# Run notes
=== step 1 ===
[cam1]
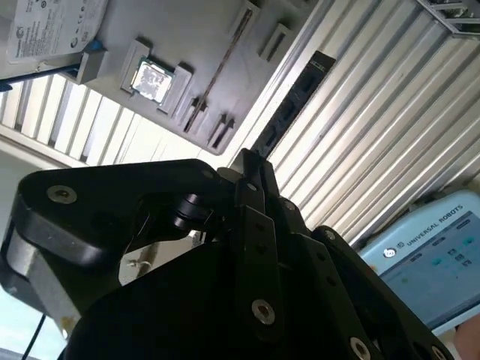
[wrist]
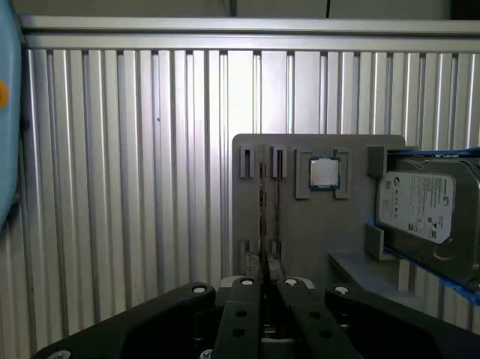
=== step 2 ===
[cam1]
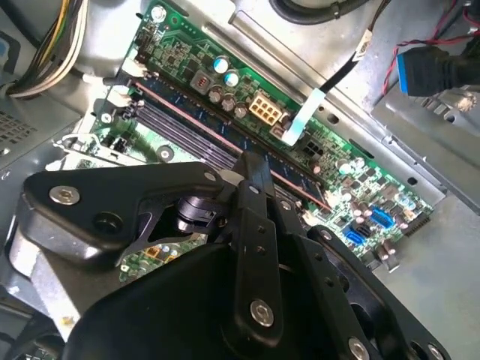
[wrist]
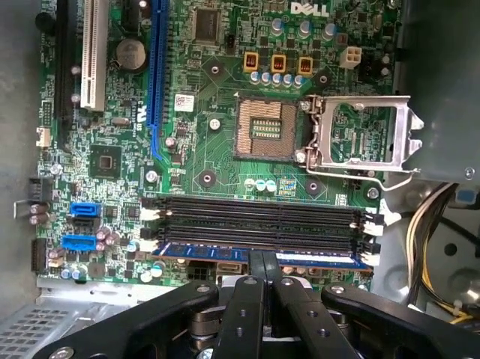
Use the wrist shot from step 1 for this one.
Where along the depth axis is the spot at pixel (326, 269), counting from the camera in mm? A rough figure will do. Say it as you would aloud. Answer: three hundred fifty-seven millimetres
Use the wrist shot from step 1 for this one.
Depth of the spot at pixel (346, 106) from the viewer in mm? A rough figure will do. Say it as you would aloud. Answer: three hundred forty-nine millimetres
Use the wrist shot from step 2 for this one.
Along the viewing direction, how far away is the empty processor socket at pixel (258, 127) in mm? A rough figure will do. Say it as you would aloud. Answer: two hundred five millimetres
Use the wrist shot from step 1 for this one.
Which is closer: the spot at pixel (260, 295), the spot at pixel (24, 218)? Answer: the spot at pixel (260, 295)
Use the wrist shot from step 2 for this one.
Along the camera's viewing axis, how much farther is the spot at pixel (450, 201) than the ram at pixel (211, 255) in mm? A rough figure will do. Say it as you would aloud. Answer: thirty-two millimetres
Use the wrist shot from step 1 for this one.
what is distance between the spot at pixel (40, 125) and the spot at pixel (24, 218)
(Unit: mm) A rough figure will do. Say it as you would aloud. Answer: one hundred thirteen millimetres
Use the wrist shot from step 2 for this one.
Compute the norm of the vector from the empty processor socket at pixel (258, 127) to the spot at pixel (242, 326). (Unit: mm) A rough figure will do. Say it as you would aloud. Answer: one hundred forty-five millimetres
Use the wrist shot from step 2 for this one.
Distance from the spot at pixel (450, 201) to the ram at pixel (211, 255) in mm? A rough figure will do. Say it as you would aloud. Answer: one hundred eighty-three millimetres
